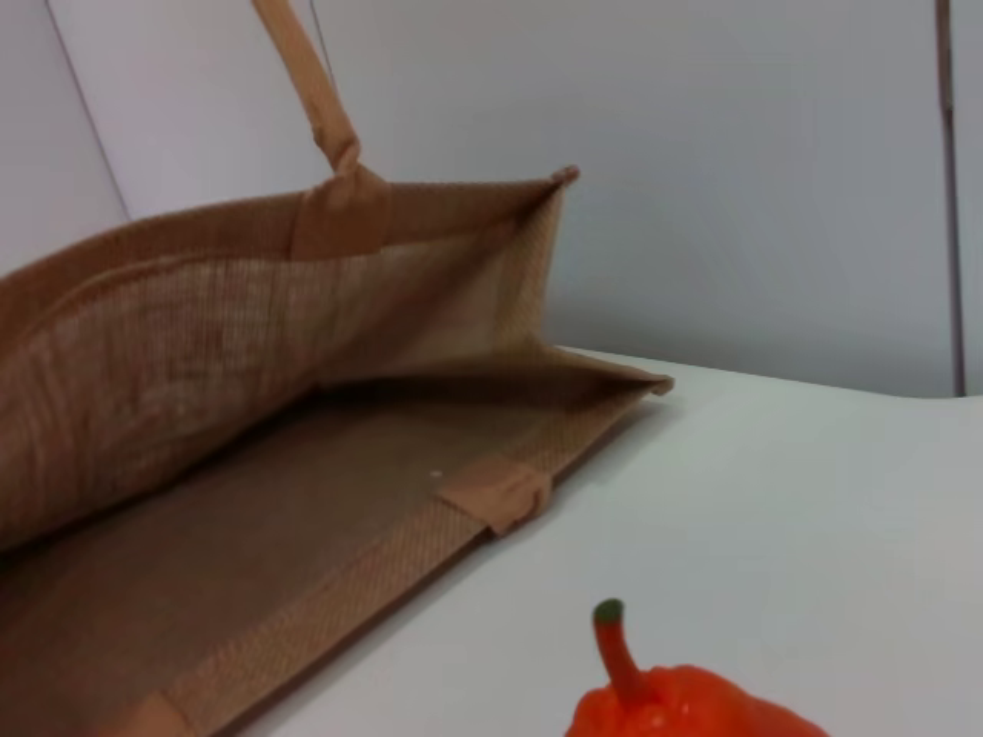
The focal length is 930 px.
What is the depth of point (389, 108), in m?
0.574
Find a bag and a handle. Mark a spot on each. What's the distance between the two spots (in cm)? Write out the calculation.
Bag: pixel (278, 403), depth: about 49.0 cm
Handle: pixel (335, 137), depth: about 36.8 cm
Difference across the image: about 12.1 cm
Depth difference = 49.0 - 36.8 = 12.2 cm
Straight-line distance = sqrt(difference across the image^2 + depth difference^2) = sqrt(12.1^2 + 12.2^2) = 17.2 cm
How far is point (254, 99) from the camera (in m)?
0.681
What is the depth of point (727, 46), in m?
0.394
